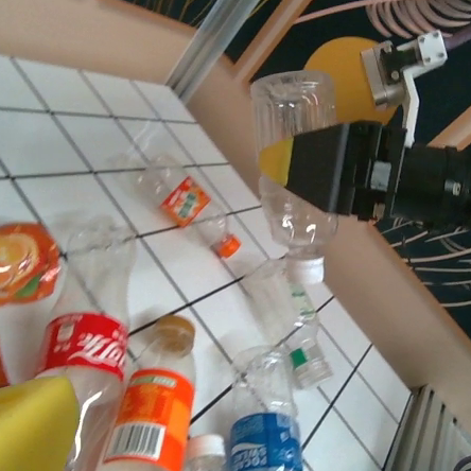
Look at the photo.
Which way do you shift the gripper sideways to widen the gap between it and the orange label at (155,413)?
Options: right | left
right
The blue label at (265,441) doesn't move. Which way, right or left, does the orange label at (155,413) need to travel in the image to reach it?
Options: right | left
right
